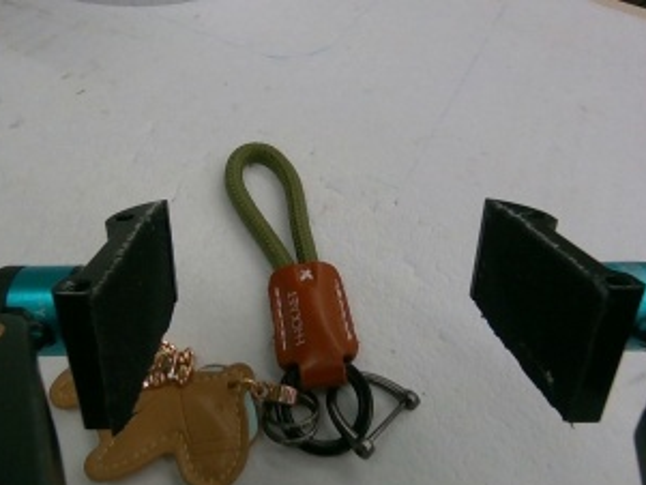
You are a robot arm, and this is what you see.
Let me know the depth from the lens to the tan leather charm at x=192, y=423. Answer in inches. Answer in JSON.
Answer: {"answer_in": 4.8}
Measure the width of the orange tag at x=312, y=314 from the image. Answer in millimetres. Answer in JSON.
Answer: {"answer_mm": 22}
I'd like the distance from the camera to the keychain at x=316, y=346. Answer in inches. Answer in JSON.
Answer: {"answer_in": 5.2}
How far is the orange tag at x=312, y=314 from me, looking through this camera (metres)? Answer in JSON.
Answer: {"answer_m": 0.137}
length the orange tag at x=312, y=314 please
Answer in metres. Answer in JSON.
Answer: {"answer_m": 0.039}
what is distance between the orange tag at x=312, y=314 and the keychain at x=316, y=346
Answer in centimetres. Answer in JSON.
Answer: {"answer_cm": 1.0}
